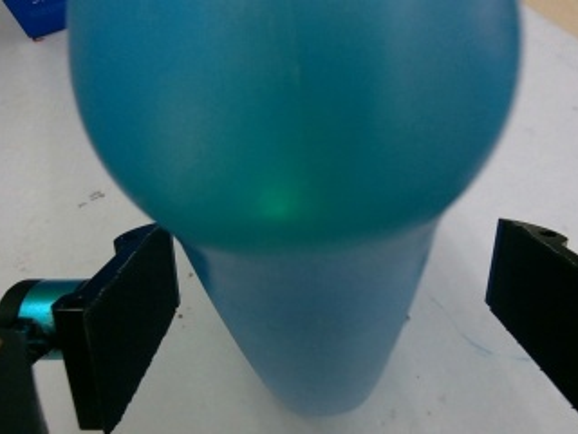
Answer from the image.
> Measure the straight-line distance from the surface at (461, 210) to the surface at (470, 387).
I'd say 9.0 centimetres.
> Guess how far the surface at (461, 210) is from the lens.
Close to 21.2 centimetres.
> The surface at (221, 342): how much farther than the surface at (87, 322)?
12.0 centimetres.
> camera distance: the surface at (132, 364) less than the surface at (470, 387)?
Yes.
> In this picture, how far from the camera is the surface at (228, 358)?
Its depth is about 18.0 centimetres.
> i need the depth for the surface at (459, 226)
20.7 centimetres, roughly.
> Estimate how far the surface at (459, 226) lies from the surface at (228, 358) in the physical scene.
roughly 13.5 centimetres
